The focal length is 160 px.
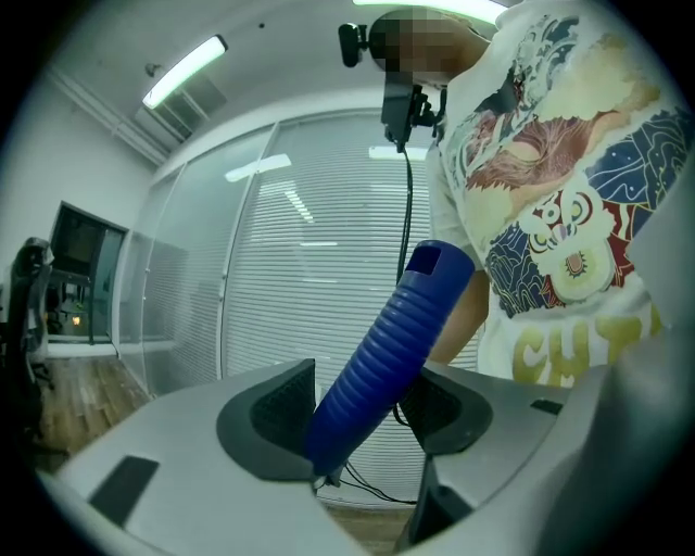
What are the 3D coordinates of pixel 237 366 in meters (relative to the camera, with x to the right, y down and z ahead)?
(-0.615, 0.460, 0.715)

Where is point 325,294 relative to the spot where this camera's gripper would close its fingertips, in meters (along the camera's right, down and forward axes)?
(-0.126, 0.009, 0.603)

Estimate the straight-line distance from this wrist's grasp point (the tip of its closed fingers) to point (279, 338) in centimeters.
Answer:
72.8

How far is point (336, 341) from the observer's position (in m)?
0.675

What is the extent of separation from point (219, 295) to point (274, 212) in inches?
22.22

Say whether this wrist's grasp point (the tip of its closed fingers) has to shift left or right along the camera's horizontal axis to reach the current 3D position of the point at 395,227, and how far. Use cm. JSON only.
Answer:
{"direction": "right", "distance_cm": 19.0}

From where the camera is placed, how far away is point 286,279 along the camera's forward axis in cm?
75.0

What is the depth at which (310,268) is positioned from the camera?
2.432ft

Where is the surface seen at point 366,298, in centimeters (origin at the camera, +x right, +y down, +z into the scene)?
(6.0, 7.4, 68.7)

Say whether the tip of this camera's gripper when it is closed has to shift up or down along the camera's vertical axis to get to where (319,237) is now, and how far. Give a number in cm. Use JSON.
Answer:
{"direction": "up", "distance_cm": 26.0}

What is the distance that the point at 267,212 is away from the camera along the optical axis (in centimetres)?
83.2

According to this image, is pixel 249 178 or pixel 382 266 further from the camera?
pixel 249 178

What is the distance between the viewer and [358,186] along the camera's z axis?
77.3 cm

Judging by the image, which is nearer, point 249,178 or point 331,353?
point 331,353

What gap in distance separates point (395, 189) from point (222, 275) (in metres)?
1.053

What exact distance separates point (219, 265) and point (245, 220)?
0.305 meters

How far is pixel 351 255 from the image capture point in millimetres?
723

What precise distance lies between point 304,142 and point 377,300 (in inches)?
43.77

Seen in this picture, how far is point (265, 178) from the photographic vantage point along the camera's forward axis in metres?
0.882

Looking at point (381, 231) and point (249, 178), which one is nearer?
point (381, 231)

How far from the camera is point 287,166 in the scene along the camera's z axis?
87.0cm

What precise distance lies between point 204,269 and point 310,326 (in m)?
0.794

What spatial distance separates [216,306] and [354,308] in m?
0.784

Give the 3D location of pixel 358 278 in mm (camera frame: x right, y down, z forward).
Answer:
(29, -9, 703)

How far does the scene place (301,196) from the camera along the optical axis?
814 mm
